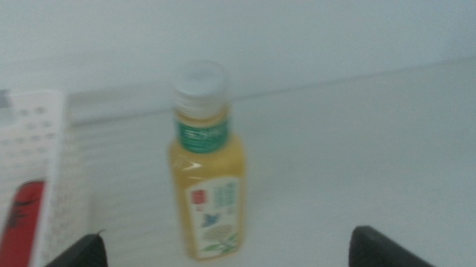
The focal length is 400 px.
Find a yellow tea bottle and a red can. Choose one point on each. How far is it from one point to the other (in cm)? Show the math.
Yellow tea bottle: at (208, 171), depth ≈ 30.1 cm
Red can: at (15, 241), depth ≈ 35.7 cm
Offset across the image ≈ 18.6 cm
Depth offset = 35.7 - 30.1 = 5.6 cm
Total distance = √(offset across the image² + depth offset²) = √(18.6² + 5.6²) = 19.4 cm
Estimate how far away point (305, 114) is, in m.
0.558
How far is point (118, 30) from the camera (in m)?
0.469
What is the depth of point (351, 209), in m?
0.442
